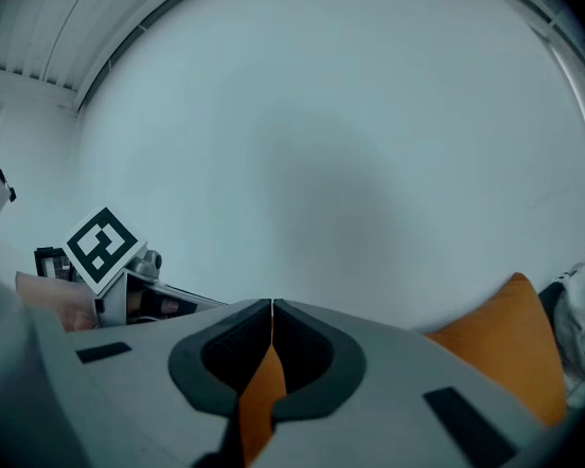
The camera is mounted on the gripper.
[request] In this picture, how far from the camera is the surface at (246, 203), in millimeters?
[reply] The depth is 340 millimeters.
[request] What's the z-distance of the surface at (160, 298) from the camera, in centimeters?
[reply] Somewhere near 12 centimeters.
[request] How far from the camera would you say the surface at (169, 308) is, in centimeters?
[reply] The depth is 13 centimeters.
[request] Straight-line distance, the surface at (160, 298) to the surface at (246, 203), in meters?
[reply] Looks like 0.26 meters.
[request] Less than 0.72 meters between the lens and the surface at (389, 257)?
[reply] Yes
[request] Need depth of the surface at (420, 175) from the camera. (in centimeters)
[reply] Depth: 26 centimeters.
